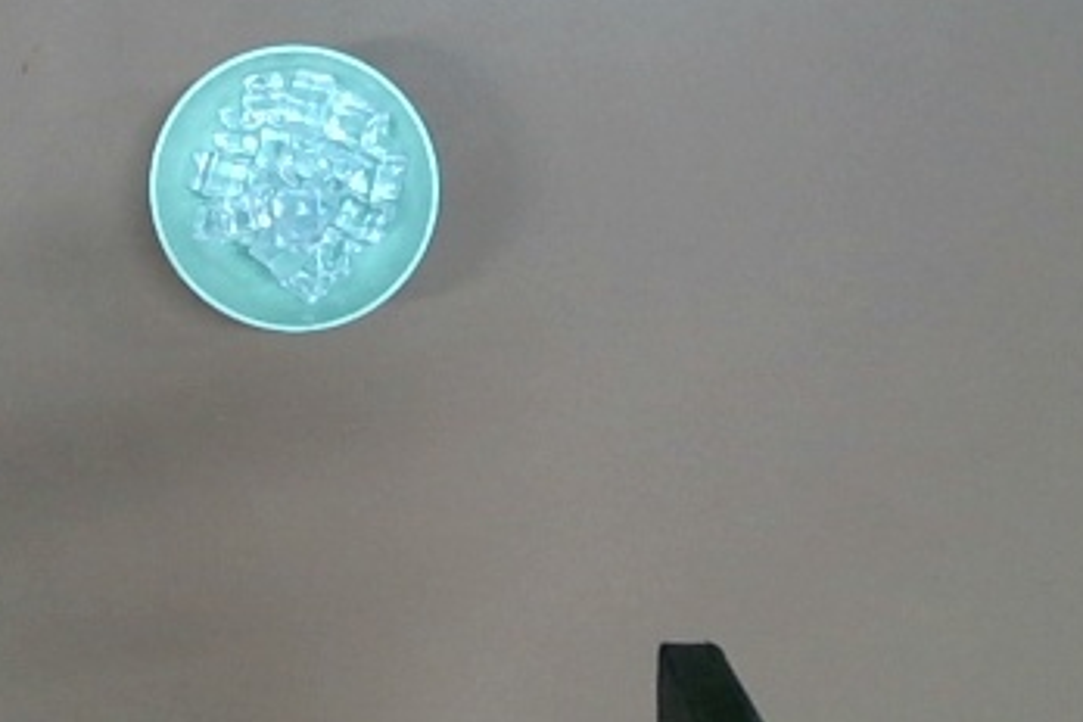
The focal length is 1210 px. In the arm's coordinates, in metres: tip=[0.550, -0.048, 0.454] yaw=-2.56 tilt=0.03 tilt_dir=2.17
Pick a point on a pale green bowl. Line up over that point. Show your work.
Pale green bowl: at (228, 281)
Spot straight below the gripper: (352, 225)
Offset right in the image ≈ -0.060 m
Offset up in the image ≈ -0.026 m
Image right, in the arm's axes = (cos(yaw), sin(yaw)) = (cos(-2.56), sin(-2.56)) = (-0.836, -0.549)
Image up, in the arm's axes = (-sin(yaw), cos(yaw)) = (0.549, -0.836)
Move = offset right · image right + offset up · image up = -0.060 · (-0.836, -0.549) + (-0.026) · (0.549, -0.836) = (0.036, 0.055) m
Goal = tip + move = (0.550, -0.048) + (0.036, 0.055) = (0.586, 0.007) m
Distance to move = √(0.036² + 0.055²) = 0.066 m
Lined up before moving (within 0.02 m)? 0.066 ≥ 0.02, so no
